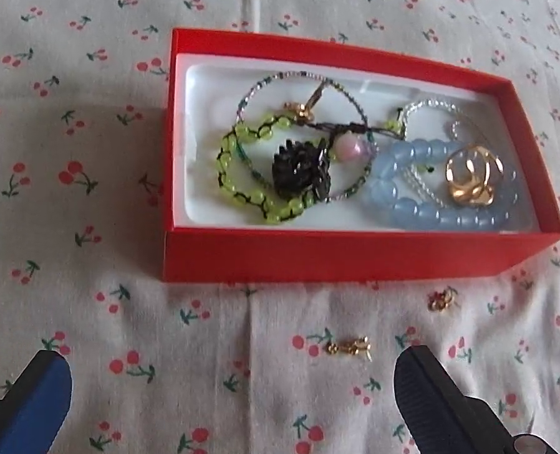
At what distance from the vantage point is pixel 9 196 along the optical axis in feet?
0.598

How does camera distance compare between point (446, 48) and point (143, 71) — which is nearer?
point (143, 71)

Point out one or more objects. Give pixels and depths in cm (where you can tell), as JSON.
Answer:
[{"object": "green bead bracelet", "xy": [235, 170]}, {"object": "red jewelry box", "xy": [360, 253], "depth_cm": 17.5}, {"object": "gold ring", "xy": [473, 179]}, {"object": "blue bead bracelet", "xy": [415, 207]}]

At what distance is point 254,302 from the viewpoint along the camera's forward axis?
0.643 feet

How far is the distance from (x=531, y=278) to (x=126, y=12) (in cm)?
28.5

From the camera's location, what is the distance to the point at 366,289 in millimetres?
212

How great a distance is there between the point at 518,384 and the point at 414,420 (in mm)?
152

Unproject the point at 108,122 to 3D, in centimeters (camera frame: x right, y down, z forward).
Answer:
(-8.4, -5.2, 21.0)

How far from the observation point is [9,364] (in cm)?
15.8

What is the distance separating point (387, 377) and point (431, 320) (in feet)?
0.121

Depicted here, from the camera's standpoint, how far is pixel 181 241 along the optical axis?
15.2cm

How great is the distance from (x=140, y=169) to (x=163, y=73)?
0.196 feet

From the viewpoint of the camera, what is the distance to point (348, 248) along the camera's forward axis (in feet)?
0.557

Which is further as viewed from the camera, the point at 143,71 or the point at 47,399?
the point at 143,71

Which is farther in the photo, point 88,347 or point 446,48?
point 446,48

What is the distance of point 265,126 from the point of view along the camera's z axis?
0.611ft

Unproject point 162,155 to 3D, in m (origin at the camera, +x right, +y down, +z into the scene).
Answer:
(-0.056, -0.035, 0.213)

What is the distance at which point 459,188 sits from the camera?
201 millimetres
